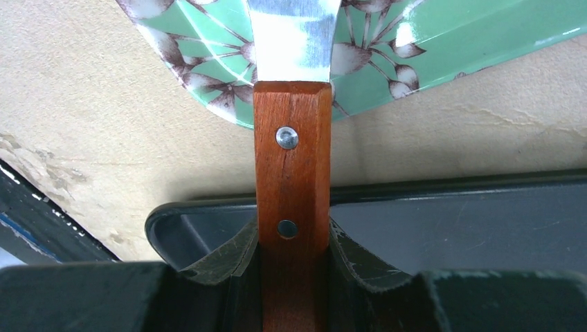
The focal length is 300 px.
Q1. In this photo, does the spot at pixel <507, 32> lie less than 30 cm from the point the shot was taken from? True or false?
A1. true

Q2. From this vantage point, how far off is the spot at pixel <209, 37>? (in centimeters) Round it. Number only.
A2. 13

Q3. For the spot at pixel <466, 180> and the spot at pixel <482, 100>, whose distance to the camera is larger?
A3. spot at pixel <466, 180>

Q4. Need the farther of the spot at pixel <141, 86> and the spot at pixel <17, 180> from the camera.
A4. spot at pixel <17, 180>

